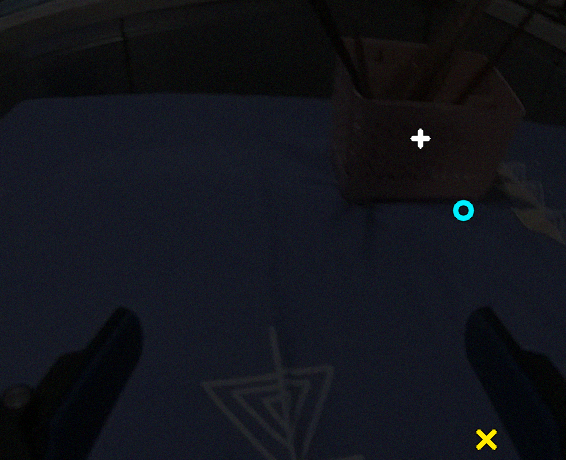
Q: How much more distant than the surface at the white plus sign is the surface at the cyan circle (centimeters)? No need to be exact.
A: 5 centimeters
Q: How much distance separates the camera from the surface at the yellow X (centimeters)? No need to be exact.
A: 21 centimeters
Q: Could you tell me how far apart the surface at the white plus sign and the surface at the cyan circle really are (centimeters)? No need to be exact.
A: 10 centimeters
